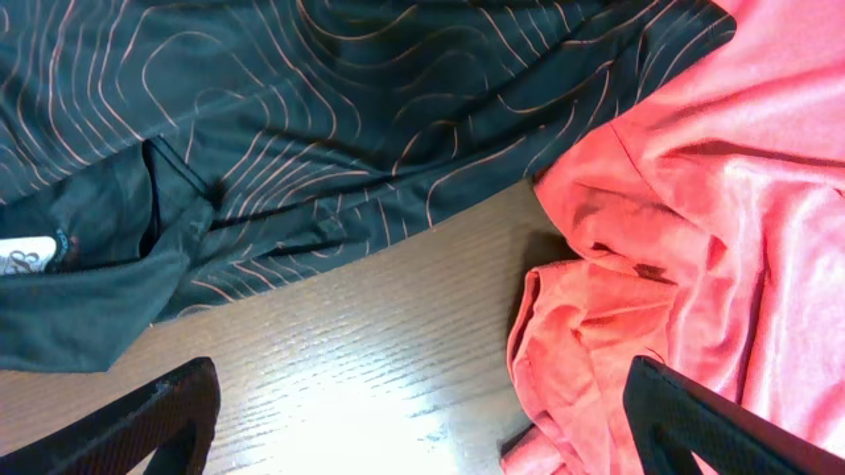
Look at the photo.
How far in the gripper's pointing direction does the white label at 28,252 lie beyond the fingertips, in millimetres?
154 mm.
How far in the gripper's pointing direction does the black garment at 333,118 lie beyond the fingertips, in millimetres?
198 mm.
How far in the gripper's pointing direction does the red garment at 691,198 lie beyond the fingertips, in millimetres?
172 mm.
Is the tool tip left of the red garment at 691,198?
Yes.
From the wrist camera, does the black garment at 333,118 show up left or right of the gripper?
Left.
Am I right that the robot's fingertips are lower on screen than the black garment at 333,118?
Yes.
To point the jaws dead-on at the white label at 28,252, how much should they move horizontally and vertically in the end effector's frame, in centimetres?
Left 23.6 cm, down 4.4 cm.
